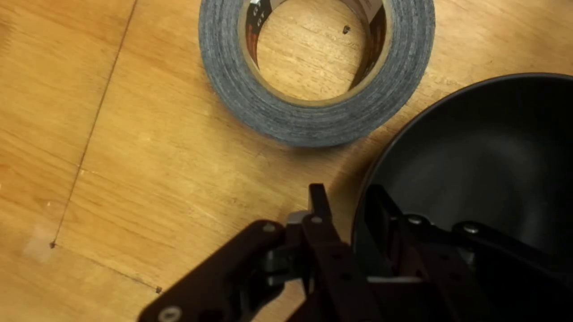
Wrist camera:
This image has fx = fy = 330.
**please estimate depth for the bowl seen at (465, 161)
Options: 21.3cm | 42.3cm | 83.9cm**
21.3cm

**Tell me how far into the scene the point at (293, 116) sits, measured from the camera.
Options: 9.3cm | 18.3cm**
18.3cm

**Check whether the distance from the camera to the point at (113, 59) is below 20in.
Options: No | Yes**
Yes

